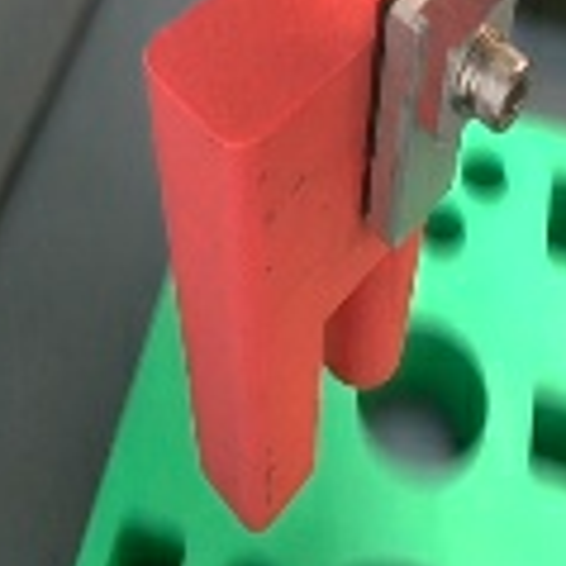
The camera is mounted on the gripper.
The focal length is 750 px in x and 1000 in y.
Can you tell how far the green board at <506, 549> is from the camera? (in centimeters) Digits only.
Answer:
26.8
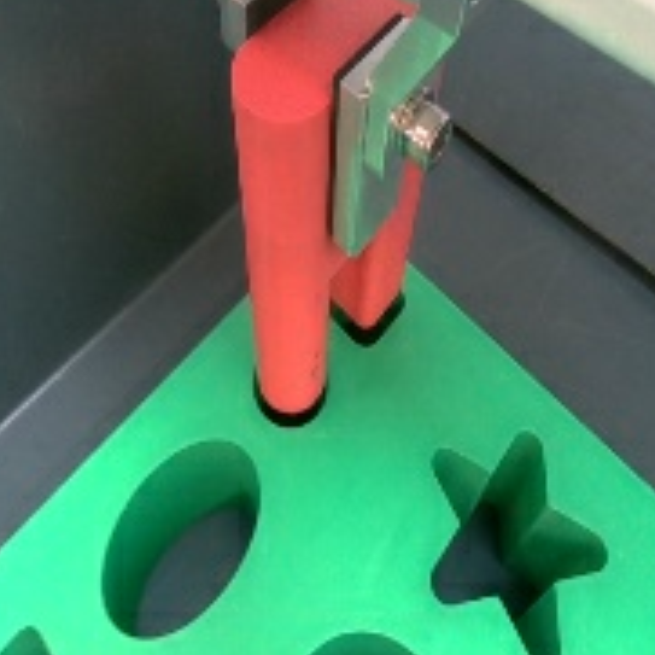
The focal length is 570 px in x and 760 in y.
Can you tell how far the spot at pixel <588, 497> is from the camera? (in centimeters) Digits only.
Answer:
19.2
